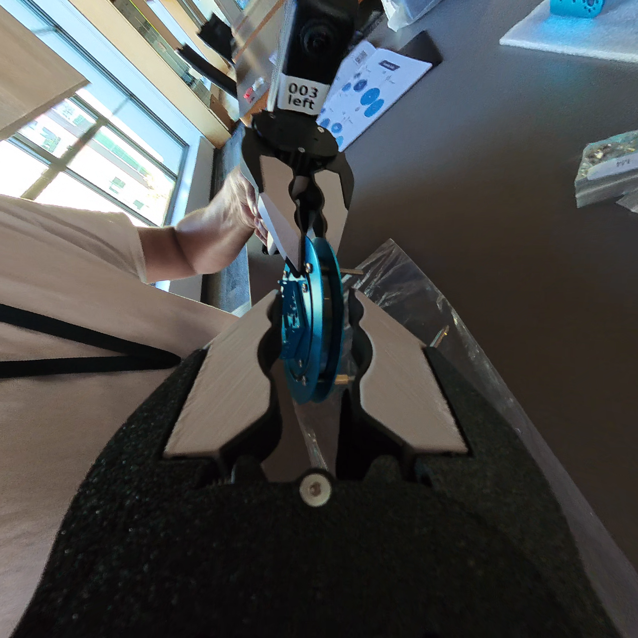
The distance of the point at (623, 215) from the worktop located at (517, 242) is about 5.6 cm.
Seen from the camera, of the point at (173, 139) and the point at (623, 215) the further one is the point at (173, 139).
Of the worktop located at (517, 242) and the point at (165, 163), the camera is closer to the worktop located at (517, 242).
Of the point at (423, 253) and the point at (425, 616), the one with the larger depth is the point at (423, 253).
The camera's distance to the point at (177, 384) comes out to 7.9 cm.
The distance between the lens and the point at (49, 419) is 21.1 cm.
Measured in 3D, the distance from the point at (425, 616) to the point at (423, 253) is 25.7 cm.
